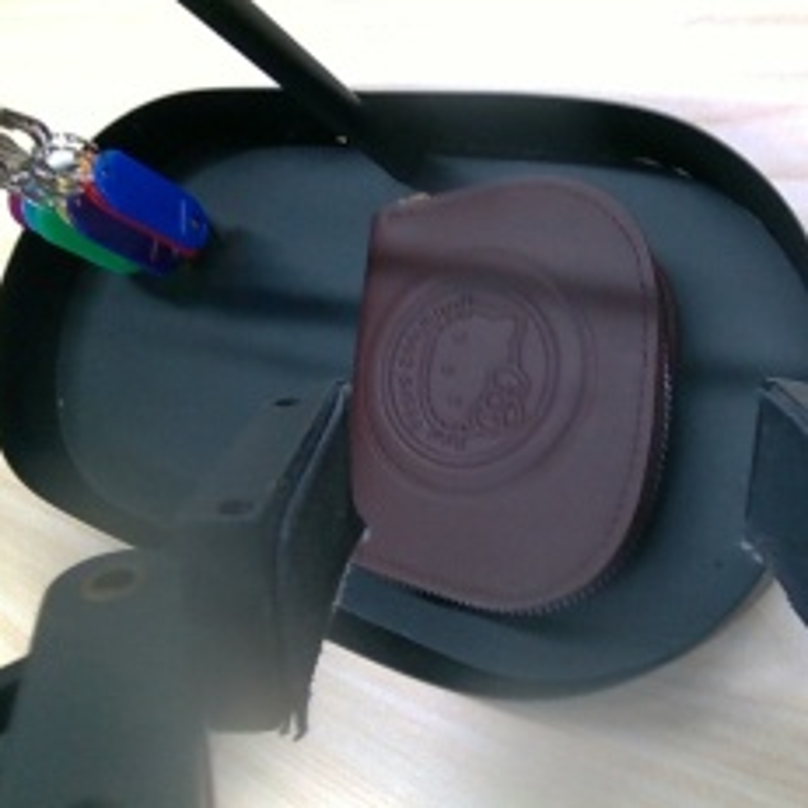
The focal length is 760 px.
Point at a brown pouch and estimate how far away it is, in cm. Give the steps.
Pixel: (515, 327)
Opposite edges: (497, 610), (525, 181)
Size in pixels = sqrt((525 - 497)**2 + (610 - 181)**2) = 430 px
Physical size ~ 10.6 cm
Depth = focal length * physical size / size in pixels = 760 * 10.6 / 430 = 18.7 cm
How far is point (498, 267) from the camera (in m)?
0.192
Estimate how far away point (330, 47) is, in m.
0.294
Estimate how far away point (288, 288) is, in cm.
26.6
